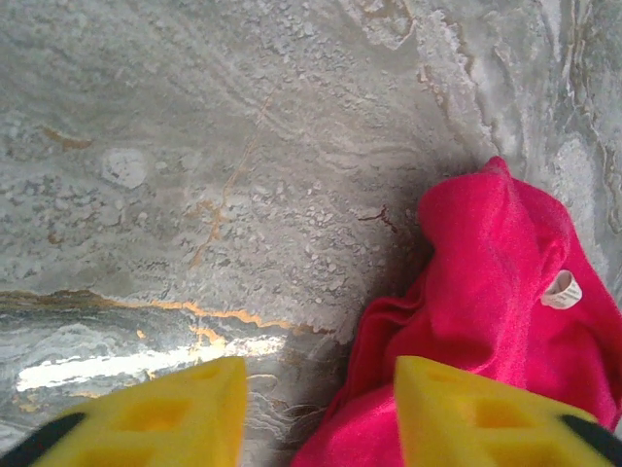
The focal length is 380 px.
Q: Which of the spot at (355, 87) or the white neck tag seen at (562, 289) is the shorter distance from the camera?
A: spot at (355, 87)
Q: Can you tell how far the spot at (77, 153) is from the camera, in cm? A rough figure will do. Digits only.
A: 9
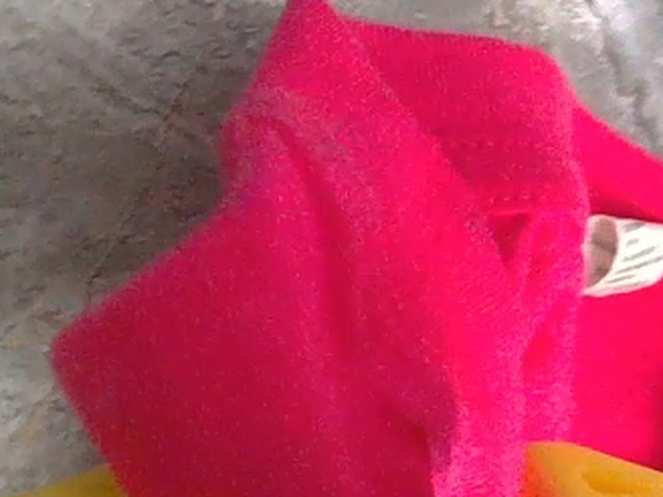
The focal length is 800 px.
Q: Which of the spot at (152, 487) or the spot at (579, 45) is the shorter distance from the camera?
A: spot at (152, 487)
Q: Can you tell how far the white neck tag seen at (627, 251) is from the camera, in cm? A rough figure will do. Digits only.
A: 14
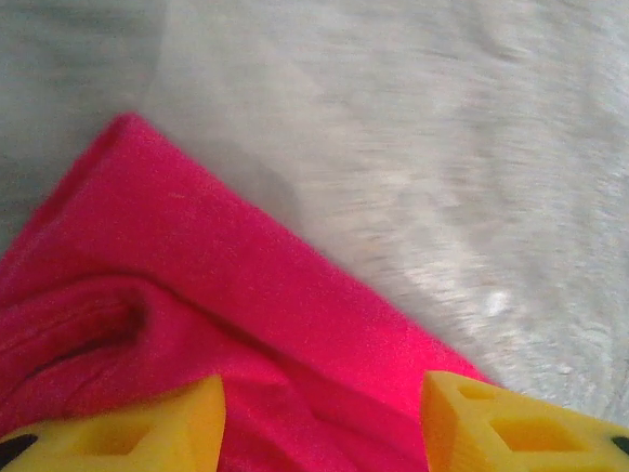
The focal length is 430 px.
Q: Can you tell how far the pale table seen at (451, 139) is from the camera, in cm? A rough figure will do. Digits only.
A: 11
